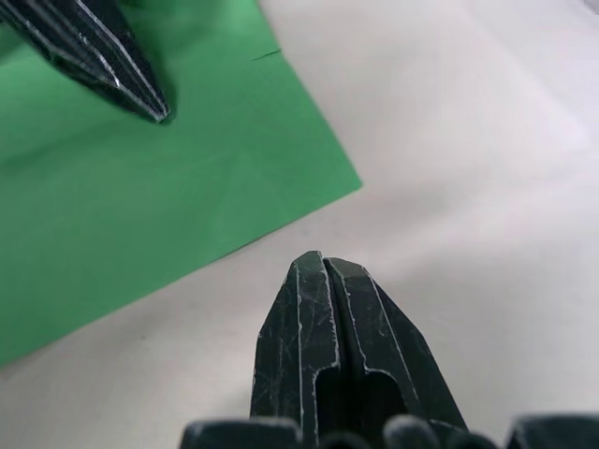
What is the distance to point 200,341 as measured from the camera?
4.54 inches

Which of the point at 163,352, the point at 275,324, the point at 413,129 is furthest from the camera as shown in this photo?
the point at 413,129

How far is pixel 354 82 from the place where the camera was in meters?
0.147

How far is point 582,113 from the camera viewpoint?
0.150 meters

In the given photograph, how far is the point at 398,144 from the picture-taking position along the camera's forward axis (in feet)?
0.462

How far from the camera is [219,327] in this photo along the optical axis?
11.7 cm

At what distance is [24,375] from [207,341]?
0.055 metres

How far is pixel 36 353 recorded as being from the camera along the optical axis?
113 millimetres

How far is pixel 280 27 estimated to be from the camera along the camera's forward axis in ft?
0.512

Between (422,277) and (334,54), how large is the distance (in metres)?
0.096

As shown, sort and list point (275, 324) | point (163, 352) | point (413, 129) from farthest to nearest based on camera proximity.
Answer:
point (413, 129) → point (163, 352) → point (275, 324)

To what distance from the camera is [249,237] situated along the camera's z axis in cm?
12.8

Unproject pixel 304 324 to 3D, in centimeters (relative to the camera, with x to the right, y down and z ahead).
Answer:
(0.1, 1.8, 6.5)

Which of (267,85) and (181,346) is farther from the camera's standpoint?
(267,85)

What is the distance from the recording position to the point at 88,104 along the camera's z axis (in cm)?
14.2

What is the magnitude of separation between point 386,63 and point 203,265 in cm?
10.9

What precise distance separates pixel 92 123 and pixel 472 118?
14.9 centimetres

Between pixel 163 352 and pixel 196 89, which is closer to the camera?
pixel 163 352

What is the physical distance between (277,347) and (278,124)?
0.329 ft

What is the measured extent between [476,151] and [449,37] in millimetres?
55

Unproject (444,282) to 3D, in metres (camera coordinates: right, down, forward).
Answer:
(0.050, 0.021, 0.126)

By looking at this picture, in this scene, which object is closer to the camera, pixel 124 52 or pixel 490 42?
pixel 124 52

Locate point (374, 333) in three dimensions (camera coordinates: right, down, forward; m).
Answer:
(0.013, 0.020, 0.064)
